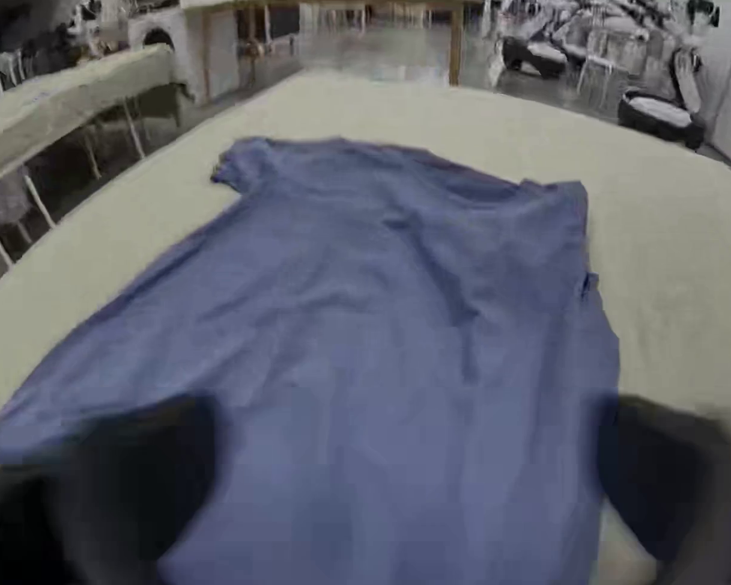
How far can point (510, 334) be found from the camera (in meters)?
0.288

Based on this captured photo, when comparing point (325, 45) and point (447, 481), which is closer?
point (447, 481)

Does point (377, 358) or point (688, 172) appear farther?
point (688, 172)

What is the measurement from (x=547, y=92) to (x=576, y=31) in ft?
5.525

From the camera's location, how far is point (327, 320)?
1.002 feet

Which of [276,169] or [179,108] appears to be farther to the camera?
[179,108]

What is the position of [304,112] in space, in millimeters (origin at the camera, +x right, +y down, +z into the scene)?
(-145, -391, 680)

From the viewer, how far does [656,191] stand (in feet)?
1.559

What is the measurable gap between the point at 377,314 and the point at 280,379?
0.104 m

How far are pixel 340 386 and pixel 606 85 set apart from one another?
3434 millimetres

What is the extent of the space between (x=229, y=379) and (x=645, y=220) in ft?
1.966

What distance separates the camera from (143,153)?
149.9cm

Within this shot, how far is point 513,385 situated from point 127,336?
347 mm

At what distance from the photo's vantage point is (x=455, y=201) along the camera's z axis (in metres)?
0.424

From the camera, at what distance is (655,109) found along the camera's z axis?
150.7 centimetres

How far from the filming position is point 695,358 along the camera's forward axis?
248 mm

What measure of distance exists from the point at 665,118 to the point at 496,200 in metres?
2.334

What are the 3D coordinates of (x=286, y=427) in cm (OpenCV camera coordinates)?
(-5.8, 10.0, 23.8)

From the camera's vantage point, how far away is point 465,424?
9.41 inches

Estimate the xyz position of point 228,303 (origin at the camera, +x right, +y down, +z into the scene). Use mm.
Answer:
(-130, 13, 313)

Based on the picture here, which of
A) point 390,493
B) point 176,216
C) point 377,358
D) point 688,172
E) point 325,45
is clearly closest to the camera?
point 390,493

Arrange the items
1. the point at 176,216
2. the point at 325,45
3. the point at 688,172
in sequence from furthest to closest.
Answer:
the point at 325,45 > the point at 688,172 > the point at 176,216

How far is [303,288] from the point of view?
0.331m
